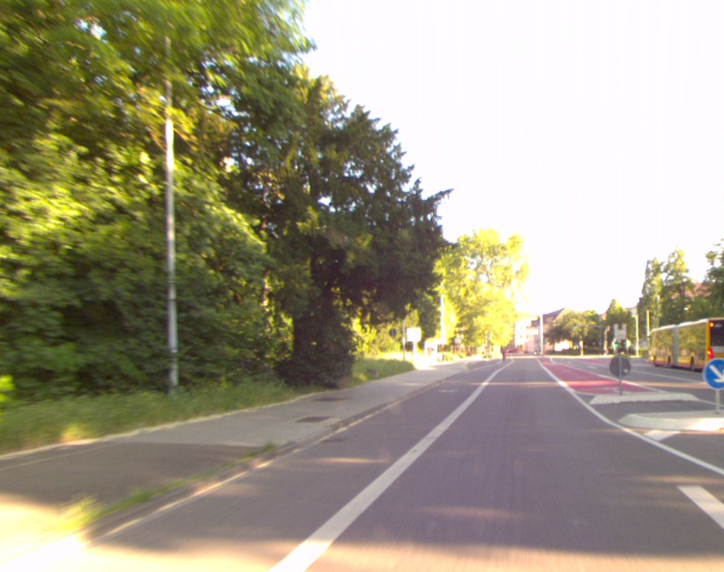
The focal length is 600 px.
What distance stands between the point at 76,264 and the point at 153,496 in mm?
8515

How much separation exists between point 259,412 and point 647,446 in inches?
409

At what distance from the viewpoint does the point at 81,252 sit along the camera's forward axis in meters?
13.3

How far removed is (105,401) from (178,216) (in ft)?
15.2

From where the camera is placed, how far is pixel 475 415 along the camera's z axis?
14884mm

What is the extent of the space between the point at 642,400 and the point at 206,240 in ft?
38.7

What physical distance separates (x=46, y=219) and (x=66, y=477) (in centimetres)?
599

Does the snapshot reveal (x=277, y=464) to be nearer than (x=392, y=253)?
Yes

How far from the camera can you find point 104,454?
10423 mm

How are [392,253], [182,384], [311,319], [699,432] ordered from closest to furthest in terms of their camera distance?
[699,432], [182,384], [392,253], [311,319]

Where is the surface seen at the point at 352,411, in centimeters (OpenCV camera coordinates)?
(-10, 338, 1647)

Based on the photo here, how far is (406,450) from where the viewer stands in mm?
10272

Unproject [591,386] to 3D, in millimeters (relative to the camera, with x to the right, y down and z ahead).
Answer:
(9077, 3909, 22181)

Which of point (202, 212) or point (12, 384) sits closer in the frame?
point (12, 384)

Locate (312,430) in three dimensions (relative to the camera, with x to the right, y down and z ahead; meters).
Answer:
(-0.88, 3.00, 12.88)

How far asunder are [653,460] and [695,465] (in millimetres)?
648

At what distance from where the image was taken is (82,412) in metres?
11.8

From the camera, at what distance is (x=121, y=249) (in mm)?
13709

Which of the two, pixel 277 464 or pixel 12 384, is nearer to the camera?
pixel 277 464

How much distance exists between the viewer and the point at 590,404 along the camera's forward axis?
50.1 ft

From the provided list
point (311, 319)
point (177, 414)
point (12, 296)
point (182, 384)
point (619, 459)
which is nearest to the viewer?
point (619, 459)

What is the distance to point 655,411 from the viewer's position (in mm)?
13141

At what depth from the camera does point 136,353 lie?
13973 millimetres
